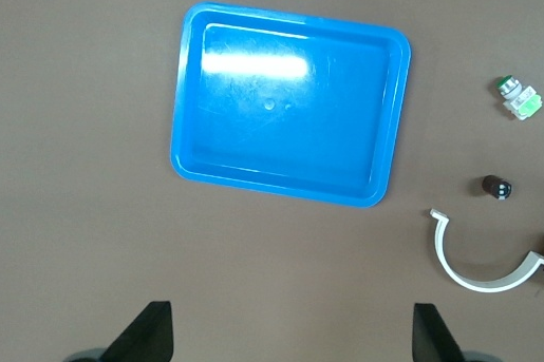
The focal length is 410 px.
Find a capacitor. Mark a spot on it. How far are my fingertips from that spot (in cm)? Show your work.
Where the fingertips would meet: at (292, 327), depth ≈ 16.4 cm
Capacitor: at (499, 188), depth ≈ 58.4 cm
Forward = object depth − fingertip depth = 58.4 − 16.4 = 42.0 cm
Right of the fingertips ≈ 27.0 cm
Down from the fingertips ≈ -3.9 cm
Straight-line distance = √(forward² + right² + down²) = √(42.0² + 27.0² + (-3.9)²) = 50.1 cm
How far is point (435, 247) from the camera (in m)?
0.65
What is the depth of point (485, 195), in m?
0.63
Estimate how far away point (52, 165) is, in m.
0.66
